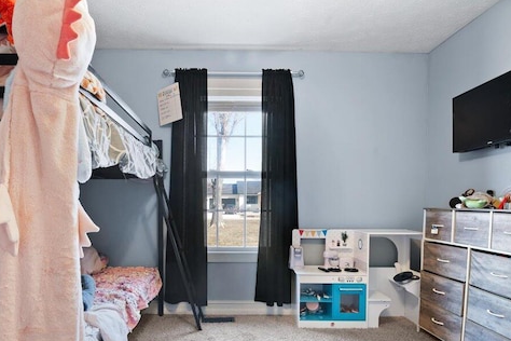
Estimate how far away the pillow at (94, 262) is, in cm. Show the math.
Edges: (92, 246), (92, 274)
Physical span ≈ 24.2 cm
Apparent span = 274 − 246 = 28 px
Focal length ≈ 280 px
Distance from the camera = focal length × physical span / apparent span = 280 × 24.2 / 28 = 242.0 cm
